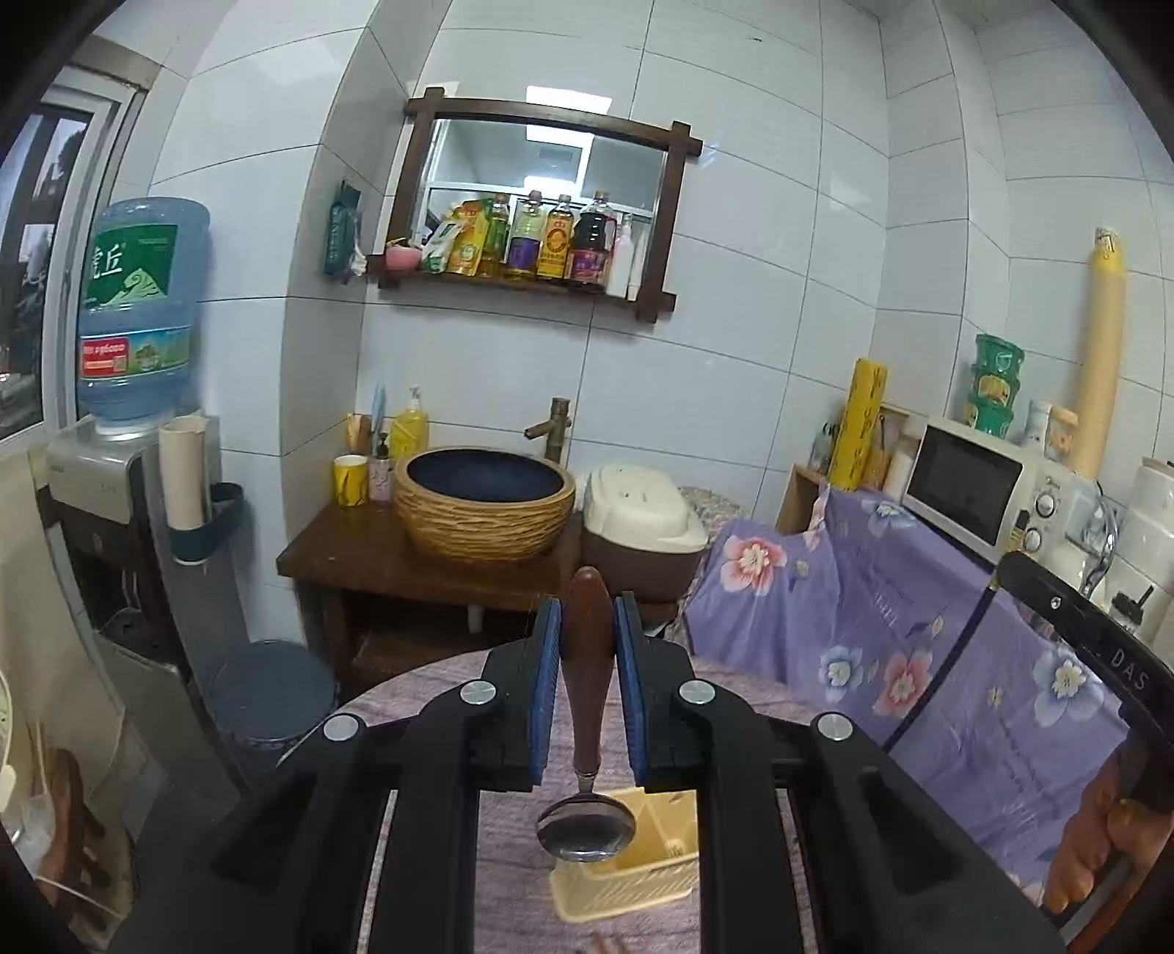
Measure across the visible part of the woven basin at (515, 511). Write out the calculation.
True span ≈ 34.6 cm
Edges: (395, 503), (572, 503)
Apparent span = 572 - 395 = 177 px
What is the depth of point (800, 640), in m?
0.855
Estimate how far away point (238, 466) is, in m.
0.702
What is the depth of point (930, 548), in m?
0.757
